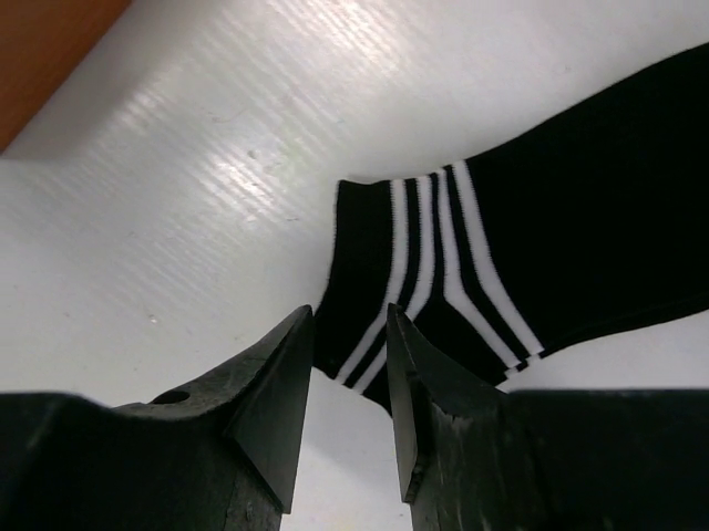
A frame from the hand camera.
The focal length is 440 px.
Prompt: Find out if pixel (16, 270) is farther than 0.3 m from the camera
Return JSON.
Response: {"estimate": false}

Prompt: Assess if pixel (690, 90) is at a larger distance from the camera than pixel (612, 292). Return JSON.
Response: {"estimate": false}

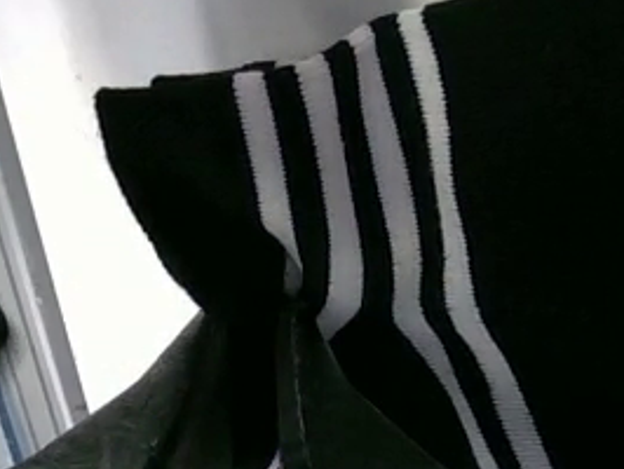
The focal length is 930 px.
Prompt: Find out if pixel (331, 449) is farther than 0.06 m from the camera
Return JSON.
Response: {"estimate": true}

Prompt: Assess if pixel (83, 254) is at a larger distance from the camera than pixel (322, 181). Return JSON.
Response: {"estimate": true}

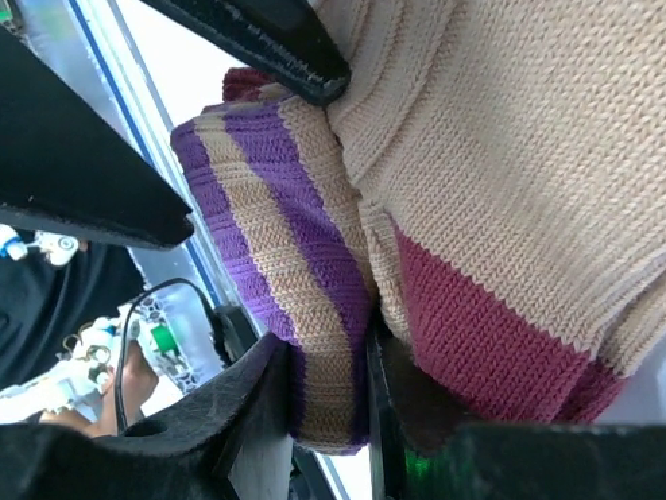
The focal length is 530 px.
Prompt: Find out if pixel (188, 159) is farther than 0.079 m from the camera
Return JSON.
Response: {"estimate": true}

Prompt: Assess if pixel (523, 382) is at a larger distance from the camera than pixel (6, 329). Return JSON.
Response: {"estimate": false}

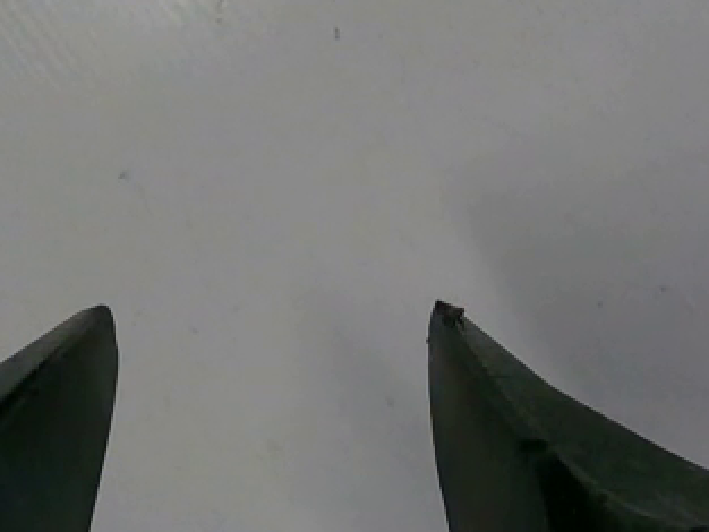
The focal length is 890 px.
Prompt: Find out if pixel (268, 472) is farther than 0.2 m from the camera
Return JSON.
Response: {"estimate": true}

